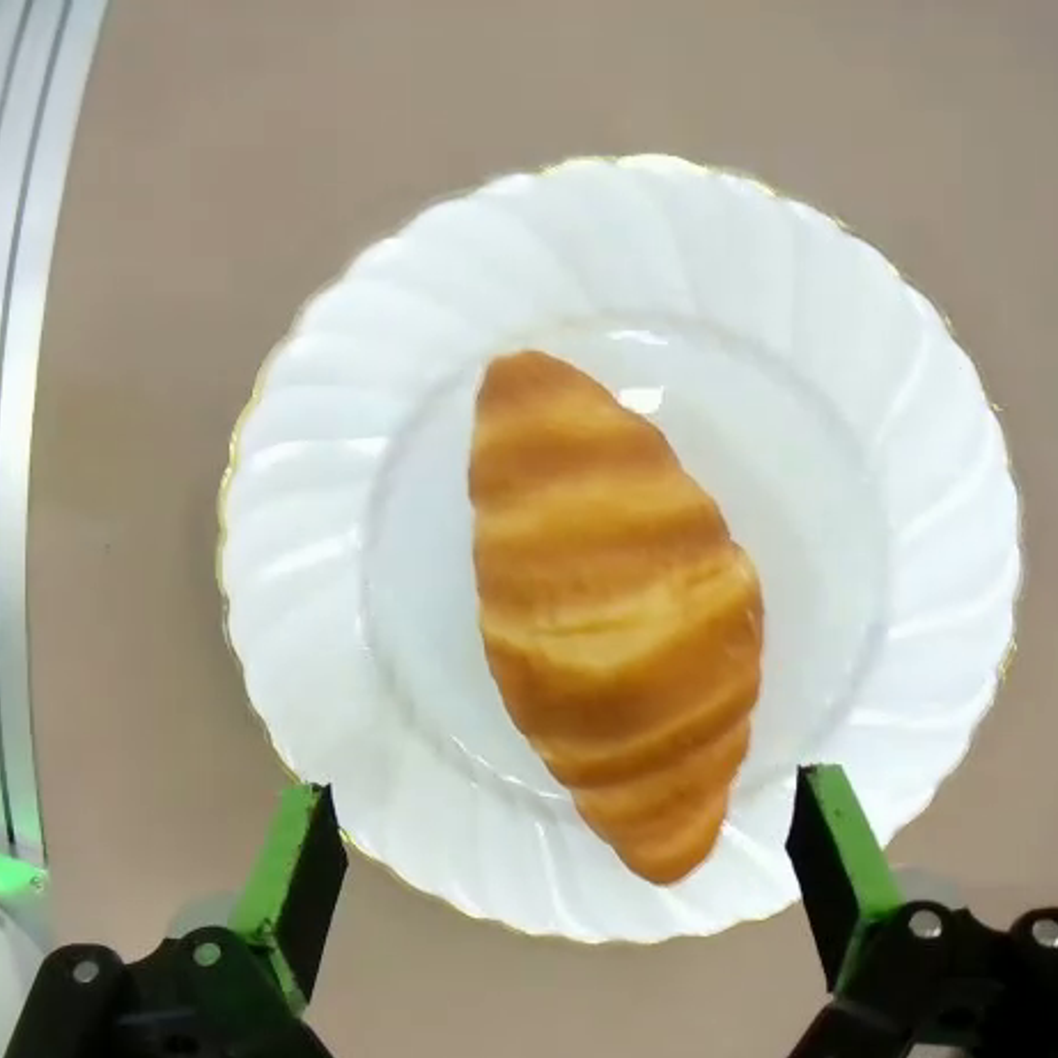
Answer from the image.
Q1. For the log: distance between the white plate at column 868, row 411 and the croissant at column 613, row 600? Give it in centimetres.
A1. About 8.7 centimetres

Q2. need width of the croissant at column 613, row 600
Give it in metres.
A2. About 0.068 metres

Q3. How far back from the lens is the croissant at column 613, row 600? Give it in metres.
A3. About 0.181 metres

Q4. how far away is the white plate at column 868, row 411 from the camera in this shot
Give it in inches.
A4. About 7.9 inches

